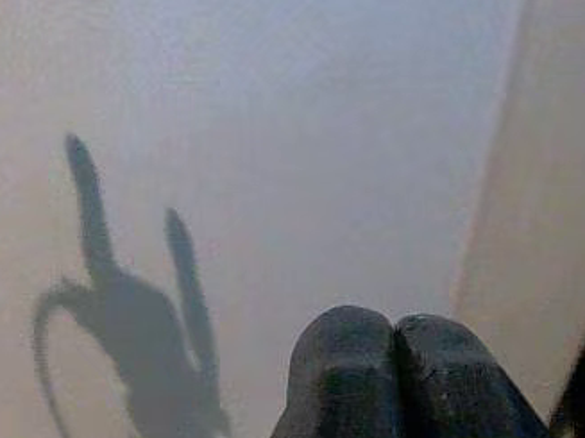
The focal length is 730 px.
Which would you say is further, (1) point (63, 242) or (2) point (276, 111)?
(1) point (63, 242)

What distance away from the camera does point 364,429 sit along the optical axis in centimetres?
6.6

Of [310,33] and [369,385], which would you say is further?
[310,33]

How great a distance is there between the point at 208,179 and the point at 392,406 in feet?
1.37

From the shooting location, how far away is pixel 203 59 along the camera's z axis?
41.9 centimetres

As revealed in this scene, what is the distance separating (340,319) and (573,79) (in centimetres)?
32.7

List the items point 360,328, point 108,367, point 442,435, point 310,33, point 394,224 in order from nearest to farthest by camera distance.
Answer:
point 442,435
point 360,328
point 310,33
point 394,224
point 108,367

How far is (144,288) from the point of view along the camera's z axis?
0.57m

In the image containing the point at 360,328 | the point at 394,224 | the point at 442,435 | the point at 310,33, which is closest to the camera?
the point at 442,435

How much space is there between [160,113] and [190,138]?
2.4cm

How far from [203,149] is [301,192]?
0.07 meters

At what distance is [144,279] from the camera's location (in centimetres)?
56.6

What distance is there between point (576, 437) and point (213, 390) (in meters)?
0.52

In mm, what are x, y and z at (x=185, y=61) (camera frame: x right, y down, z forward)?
(-61, -88, 423)

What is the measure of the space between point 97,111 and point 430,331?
0.41m

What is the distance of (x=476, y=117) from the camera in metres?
0.41

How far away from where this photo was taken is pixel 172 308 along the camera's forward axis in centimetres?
58.4

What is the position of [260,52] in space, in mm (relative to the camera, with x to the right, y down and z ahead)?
(-18, -91, 409)

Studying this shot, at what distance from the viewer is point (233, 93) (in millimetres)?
431

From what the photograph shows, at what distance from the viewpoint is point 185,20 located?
1.329ft

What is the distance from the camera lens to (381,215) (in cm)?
47.5

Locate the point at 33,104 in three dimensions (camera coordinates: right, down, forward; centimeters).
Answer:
(-16.1, -7.0, 46.8)
